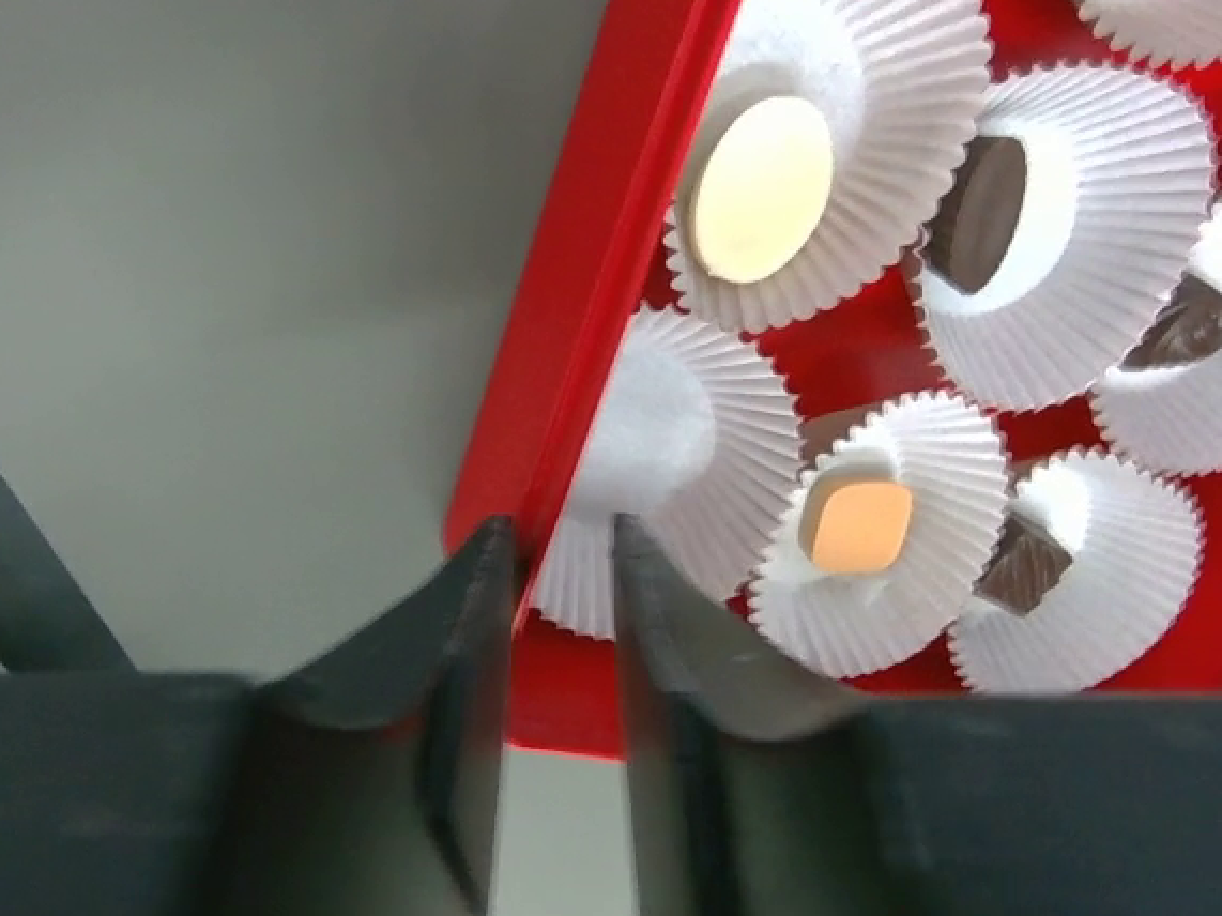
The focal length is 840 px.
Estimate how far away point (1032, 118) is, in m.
0.179
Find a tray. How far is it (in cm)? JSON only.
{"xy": [596, 264], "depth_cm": 13.6}
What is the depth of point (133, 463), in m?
0.189
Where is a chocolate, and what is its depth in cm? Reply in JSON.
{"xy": [981, 210], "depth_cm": 17.9}
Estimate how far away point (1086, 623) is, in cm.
24.0
